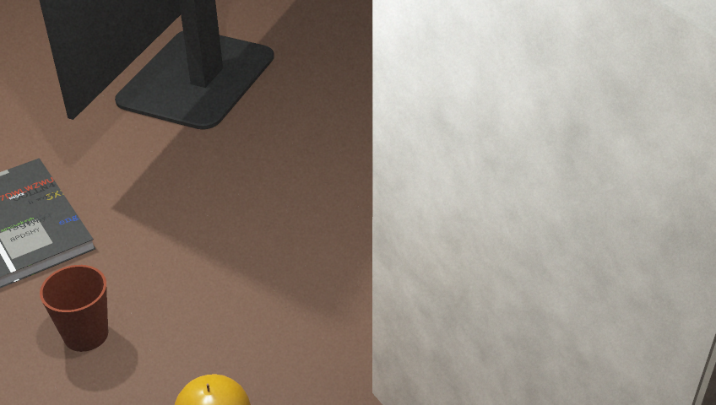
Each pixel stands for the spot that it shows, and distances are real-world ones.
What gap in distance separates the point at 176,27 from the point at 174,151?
0.322 metres

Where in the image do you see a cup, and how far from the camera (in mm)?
(73,295), 1175 mm

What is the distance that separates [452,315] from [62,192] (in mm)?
679

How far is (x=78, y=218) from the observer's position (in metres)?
1.305

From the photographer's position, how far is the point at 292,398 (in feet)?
3.649

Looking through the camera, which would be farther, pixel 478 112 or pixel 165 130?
pixel 165 130

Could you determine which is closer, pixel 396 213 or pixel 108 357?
pixel 396 213

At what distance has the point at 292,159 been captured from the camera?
141.6 cm

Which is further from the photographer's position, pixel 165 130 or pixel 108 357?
pixel 165 130

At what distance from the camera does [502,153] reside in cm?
73.0

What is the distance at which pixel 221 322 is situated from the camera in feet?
3.919

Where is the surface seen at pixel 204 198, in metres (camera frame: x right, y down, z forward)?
(-0.201, -0.005, 1.357)

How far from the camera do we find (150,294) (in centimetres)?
122.9

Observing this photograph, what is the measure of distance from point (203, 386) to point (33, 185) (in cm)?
46.6

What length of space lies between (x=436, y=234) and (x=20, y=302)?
59.6cm

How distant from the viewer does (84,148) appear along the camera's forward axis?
1437 mm

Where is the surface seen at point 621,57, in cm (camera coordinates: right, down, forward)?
(15.1, -8.3, 59.3)

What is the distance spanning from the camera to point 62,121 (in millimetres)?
1486
